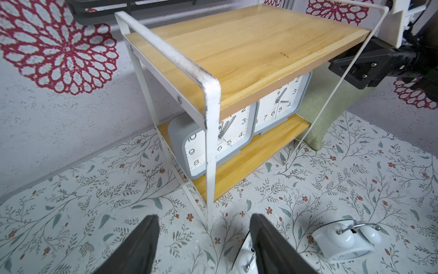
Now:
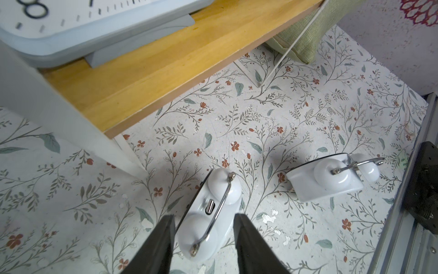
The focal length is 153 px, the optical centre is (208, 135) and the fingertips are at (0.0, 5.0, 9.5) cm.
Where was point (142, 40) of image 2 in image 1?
[221, 163]
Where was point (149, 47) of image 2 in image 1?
[224, 165]
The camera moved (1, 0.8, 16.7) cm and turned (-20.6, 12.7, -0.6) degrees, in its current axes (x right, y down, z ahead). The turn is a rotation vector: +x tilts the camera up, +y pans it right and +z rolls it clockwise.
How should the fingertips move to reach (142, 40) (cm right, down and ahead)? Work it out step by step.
Match in image 1: (221, 163)
Lens distortion: small, but non-square pixels can throw off triangulation
Depth by eye ≈ 10.1 cm
Right of the camera ≈ -4.3 cm
Down from the camera ≈ -5.9 cm
From the fingertips = (right, down, depth) − fingertips = (-4.3, -5.9, 10.1) − (0.0, 5.0, 9.5) = (-4.3, -10.9, 0.6) cm
Is that point where the fingertips would close? no
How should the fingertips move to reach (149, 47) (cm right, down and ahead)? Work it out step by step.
Match in image 1: (224, 165)
Lens distortion: small, but non-square pixels can throw off triangulation
Depth by eye ≈ 10.7 cm
Right of the camera ≈ -4.1 cm
Down from the camera ≈ -5.8 cm
From the fingertips = (right, down, depth) − fingertips = (-4.1, -5.8, 10.7) − (0.0, 5.0, 9.5) = (-4.1, -10.8, 1.2) cm
Is that point where the fingertips would close? no
